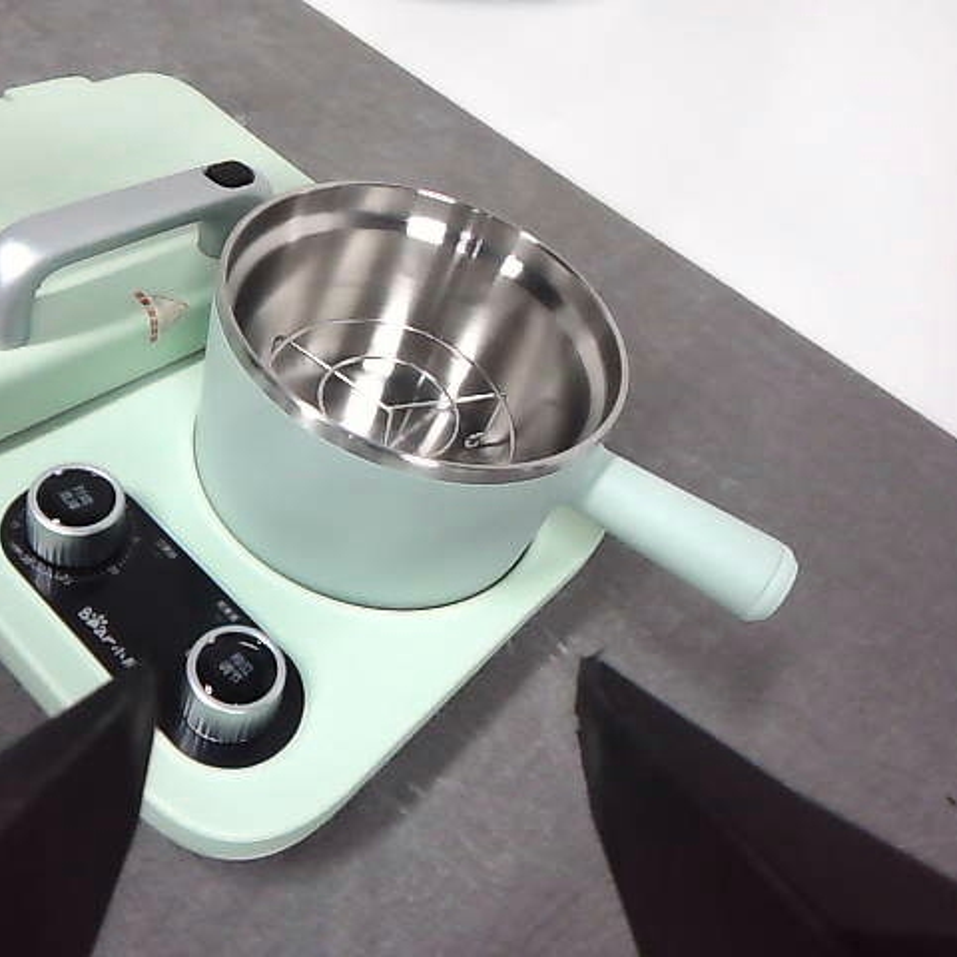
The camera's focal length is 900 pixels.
[request] How far ahead of the fingertips is the pot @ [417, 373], measured along the gripper's pointing direction? (in cm)
[reply] Estimated 25.8 centimeters.
[request] For alignment with the pot, what lateral step should the arm take? (in cm)
[reply] 2.2 centimeters to the right, approximately.
